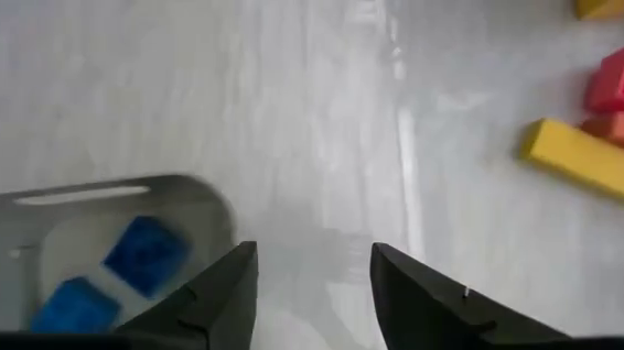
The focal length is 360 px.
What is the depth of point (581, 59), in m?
0.22
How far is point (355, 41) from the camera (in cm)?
22.3
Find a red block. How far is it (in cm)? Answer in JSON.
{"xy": [612, 87], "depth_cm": 20.4}
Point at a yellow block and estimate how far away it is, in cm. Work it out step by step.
Position in the image: (561, 148)
Edge pixels: (576, 180), (594, 137)
Size in the image = √((594 − 576)² + (180 − 137)²) = 47 px
Physical size ≈ 2.5 cm
Distance from the camera = focal length × physical size ÷ size in the image = 360 × 2.5 ÷ 47 = 19.1 cm
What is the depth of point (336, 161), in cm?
21.8
